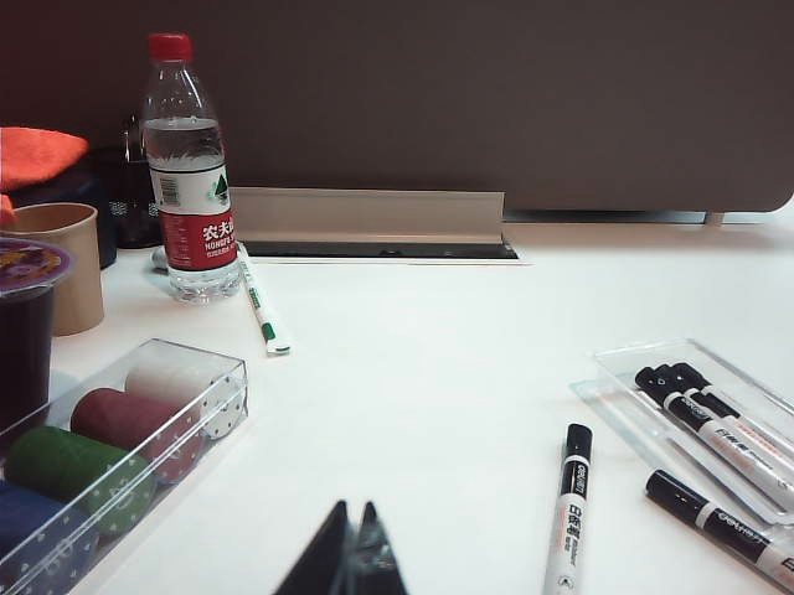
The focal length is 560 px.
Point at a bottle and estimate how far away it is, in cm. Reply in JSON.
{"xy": [182, 141], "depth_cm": 46.9}
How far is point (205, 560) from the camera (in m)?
0.277
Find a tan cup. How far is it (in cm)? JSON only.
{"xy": [70, 229], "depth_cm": 44.8}
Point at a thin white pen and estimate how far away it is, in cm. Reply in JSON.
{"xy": [277, 343], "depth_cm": 46.1}
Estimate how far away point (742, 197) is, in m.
0.775
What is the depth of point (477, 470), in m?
0.341
